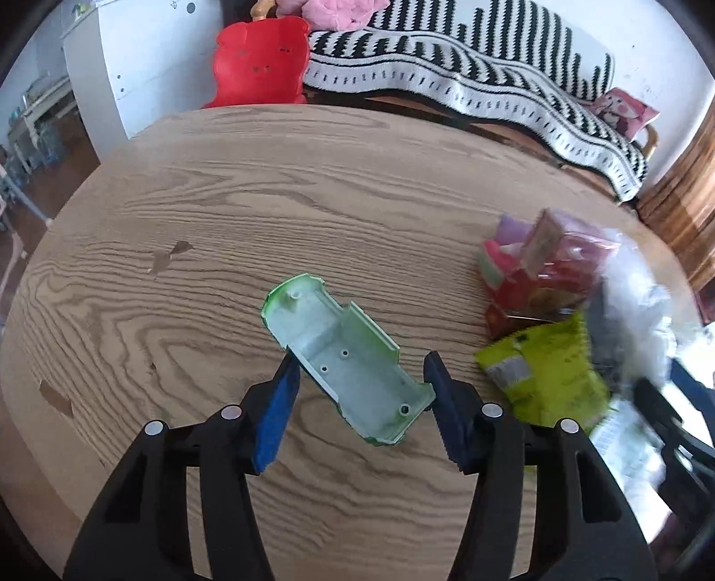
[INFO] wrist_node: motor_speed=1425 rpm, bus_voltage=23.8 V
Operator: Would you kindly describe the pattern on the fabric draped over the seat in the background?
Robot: Black and white stripes
Operator: Say the depth of the round wooden table at (x=224, y=223).
Robot: Roughly 206 mm
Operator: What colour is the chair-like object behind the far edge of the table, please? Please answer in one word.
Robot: Red
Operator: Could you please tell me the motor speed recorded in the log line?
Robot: The recorded motor speed is 1425 rpm.
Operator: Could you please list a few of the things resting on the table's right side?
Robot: Red box, green packet, clear plastic
